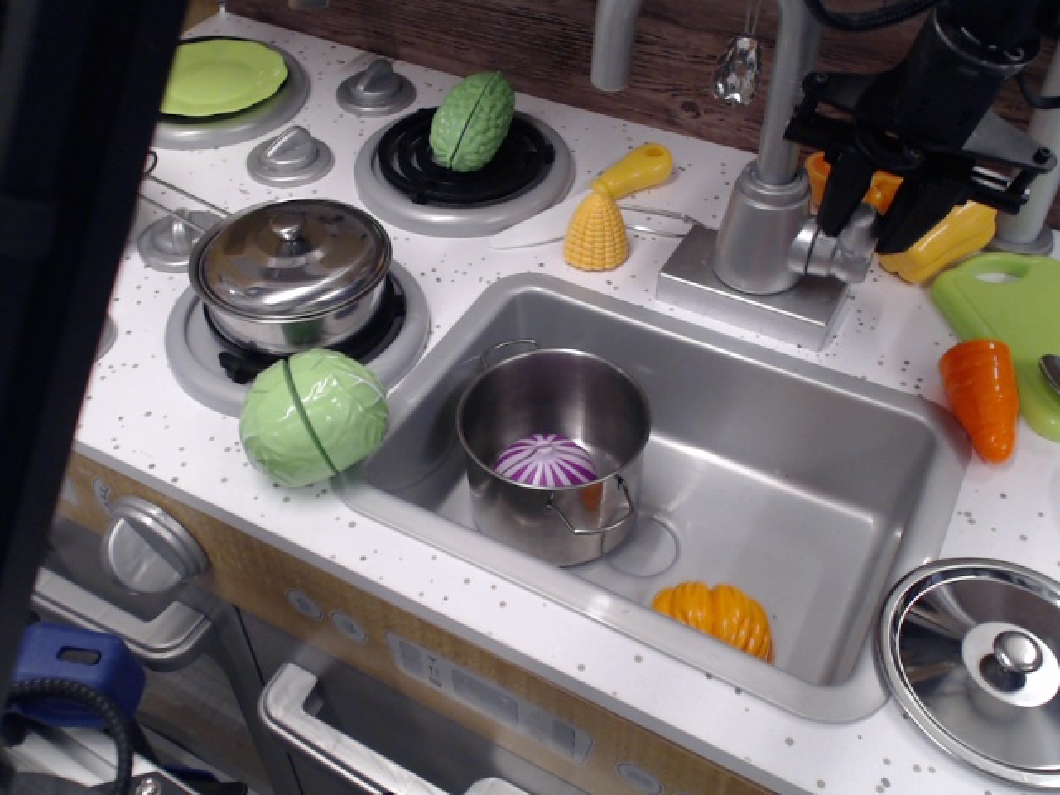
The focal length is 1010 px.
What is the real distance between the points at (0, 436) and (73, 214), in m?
0.037
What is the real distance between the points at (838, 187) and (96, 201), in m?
0.349
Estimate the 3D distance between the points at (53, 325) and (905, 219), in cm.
37.8
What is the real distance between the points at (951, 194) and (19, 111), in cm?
37.3
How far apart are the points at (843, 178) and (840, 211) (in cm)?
2.0
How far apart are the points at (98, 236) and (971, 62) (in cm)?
31.8
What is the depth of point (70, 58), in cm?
13.0
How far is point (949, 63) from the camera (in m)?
0.361
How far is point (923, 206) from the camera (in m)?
0.422
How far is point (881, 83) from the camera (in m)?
0.412
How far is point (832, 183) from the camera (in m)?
0.427
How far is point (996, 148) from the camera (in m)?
0.401
